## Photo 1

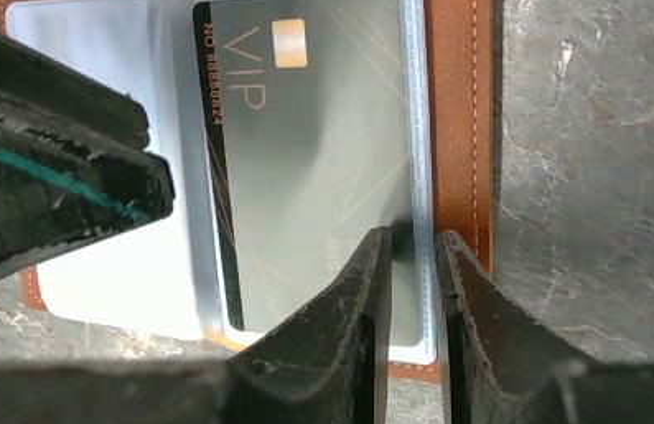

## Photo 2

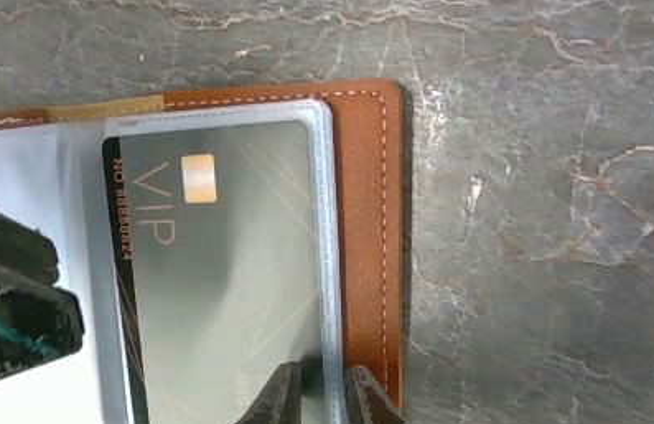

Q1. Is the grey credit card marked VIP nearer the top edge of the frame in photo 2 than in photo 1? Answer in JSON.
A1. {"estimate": "no"}

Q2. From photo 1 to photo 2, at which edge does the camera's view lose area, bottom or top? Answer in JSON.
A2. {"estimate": "bottom"}

